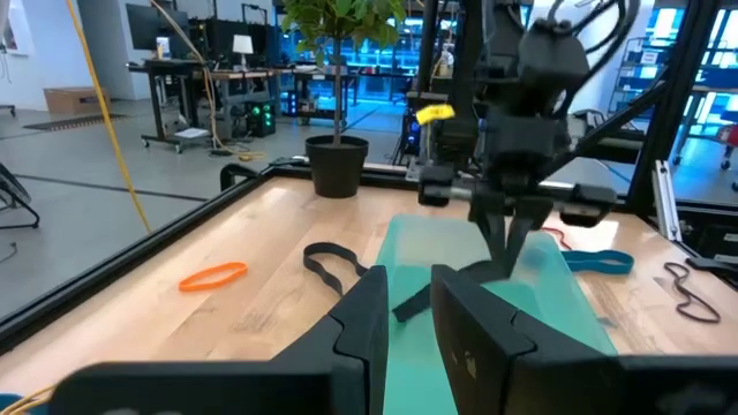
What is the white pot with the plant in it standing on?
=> The plant's pot is black, not white, and it stands at the far edge of the wooden table.
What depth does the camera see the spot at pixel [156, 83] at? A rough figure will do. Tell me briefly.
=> The spot at pixel [156, 83] appears at a camera distance of 4.2 m.
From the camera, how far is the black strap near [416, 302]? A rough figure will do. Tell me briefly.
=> The black strap near [416, 302] has a depth from the camera of 0.4 m.
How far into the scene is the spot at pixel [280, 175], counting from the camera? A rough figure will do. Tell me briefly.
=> The spot at pixel [280, 175] has a depth from the camera of 0.8 m.
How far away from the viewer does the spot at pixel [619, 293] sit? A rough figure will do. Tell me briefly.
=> Relative to the camera, the spot at pixel [619, 293] sits at a depth of 0.4 m.
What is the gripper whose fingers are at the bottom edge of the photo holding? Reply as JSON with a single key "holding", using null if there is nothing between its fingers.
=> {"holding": null}
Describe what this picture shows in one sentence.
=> A robot arm reaches over a light wooden table with a translucent teal tray and several loose bands on it, with a potted plant behind and a workshop-like room in the background.
